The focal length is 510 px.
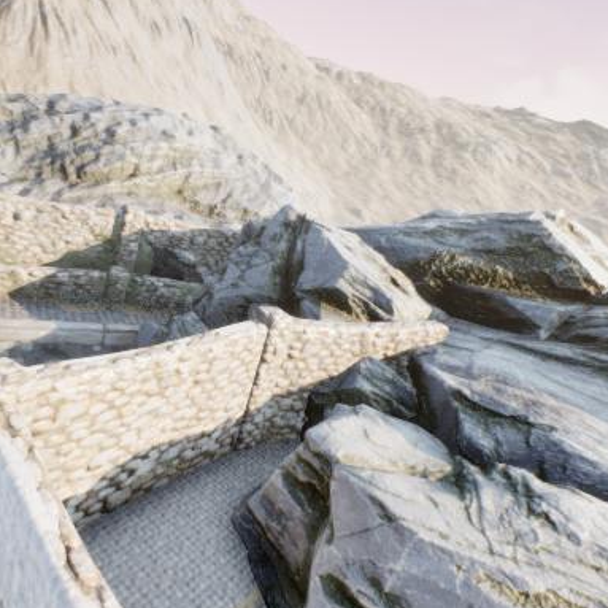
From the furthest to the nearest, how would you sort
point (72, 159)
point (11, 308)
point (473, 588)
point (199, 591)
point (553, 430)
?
1. point (72, 159)
2. point (11, 308)
3. point (553, 430)
4. point (199, 591)
5. point (473, 588)

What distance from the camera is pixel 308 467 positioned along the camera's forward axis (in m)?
8.54

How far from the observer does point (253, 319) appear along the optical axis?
10816 mm

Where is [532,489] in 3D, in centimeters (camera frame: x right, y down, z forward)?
(326, 265, 804)

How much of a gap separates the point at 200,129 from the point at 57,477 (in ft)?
79.1

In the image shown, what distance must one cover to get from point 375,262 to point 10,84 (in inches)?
1604

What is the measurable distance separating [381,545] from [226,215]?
19362 millimetres

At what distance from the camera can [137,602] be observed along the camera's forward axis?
7.51 m

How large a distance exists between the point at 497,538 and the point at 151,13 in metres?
84.1

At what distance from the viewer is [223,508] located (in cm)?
981

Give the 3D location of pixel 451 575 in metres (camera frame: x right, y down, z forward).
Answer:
(1.51, 2.82, 5.81)

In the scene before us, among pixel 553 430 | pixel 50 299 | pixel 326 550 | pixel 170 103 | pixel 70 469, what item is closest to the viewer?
pixel 326 550

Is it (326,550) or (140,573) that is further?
(140,573)

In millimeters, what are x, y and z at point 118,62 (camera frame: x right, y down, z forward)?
(-21090, -27373, 53445)

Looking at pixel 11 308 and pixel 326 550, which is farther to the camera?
pixel 11 308

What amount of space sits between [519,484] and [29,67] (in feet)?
167

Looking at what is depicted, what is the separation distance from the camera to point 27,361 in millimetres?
13979

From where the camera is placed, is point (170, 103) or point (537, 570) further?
point (170, 103)

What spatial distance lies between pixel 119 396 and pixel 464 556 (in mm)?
5076

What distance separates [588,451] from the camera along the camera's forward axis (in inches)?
383

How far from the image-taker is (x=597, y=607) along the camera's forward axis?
18.5 ft

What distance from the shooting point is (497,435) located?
33.9 feet

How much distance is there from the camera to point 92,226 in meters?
16.6
